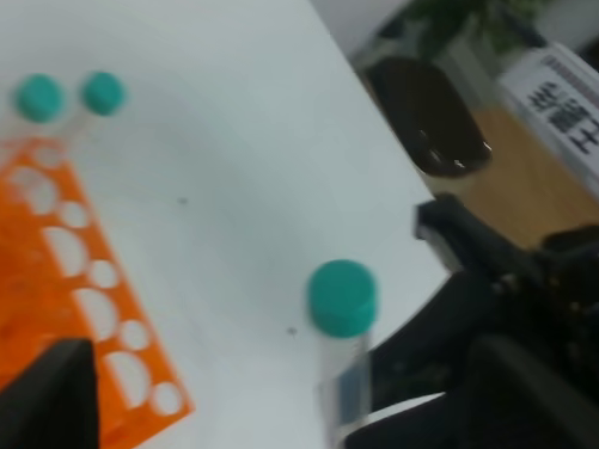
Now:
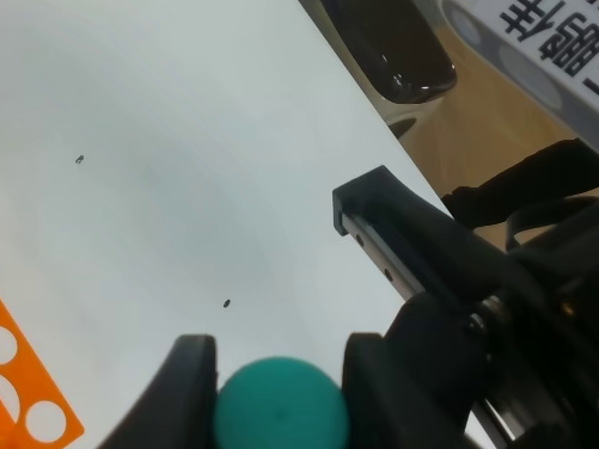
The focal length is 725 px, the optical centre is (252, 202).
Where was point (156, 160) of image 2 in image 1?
[240, 206]
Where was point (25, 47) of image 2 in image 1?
[143, 106]
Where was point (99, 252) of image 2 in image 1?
[196, 277]
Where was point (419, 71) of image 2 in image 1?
[455, 146]
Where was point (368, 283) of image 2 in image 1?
hidden
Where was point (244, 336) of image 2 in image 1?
[308, 360]
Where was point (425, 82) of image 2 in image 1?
[459, 158]
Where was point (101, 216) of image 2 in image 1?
[197, 248]
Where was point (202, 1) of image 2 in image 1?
[280, 77]
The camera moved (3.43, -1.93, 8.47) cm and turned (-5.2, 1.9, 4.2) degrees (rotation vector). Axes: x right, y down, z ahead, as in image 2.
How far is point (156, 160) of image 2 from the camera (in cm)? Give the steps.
Match in image 1: (240, 206)
Lens distortion: small
Without the rotation = (240, 206) rotated by (5.2, -1.9, -4.2) degrees = (214, 142)
Shift in x = 214 - 156 = 58 px
Pixels from centre = 214 - 252 = -38 px
Depth = (focal length * move right - pixels from centre * move ahead) / shift = (725 * 3.43 - (-38) * 8.47) / 58 = (2486.75 - (-321.86)) / 58 = 2808.61 / 58 = 48.4 cm
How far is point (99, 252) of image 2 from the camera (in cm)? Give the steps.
Match in image 1: (196, 277)
Lens distortion: small
Without the rotation = (196, 277) rotated by (5.2, -1.9, -4.2) degrees = (175, 216)
Shift in x = 175 - 99 = 76 px
Pixels from centre = 175 - 252 = -77 px
Depth = (focal length * move right - pixels from centre * move ahead) / shift = (725 * 3.43 - (-77) * 8.47) / 76 = (2486.75 - (-652.19)) / 76 = 3138.94 / 76 = 41.3 cm
